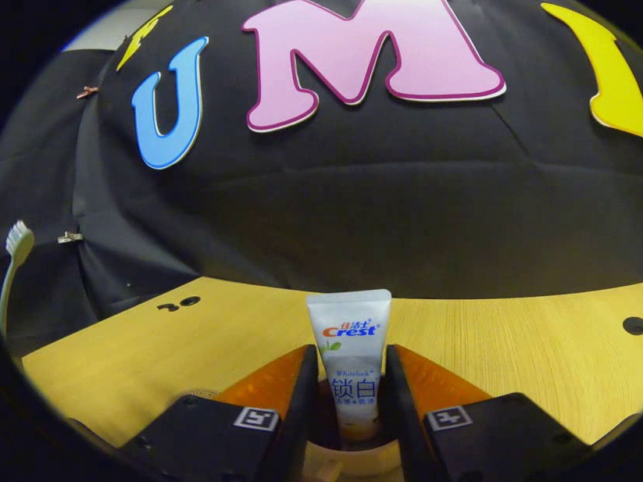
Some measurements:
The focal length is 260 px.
Question: Less than 20 centimeters from the camera: is that where the white toothpaste tube near (350,339) is? Write 1 for yes and 0 for no.
Answer: 1

Question: How far away does the point at (251,258) sit from the point where this was shot? Use centimeters.
Answer: 50.5 centimeters

Question: How much deeper does the point at (219,224) sit in the image than the point at (530,267)? Use centimeters.
Answer: 21.8 centimeters

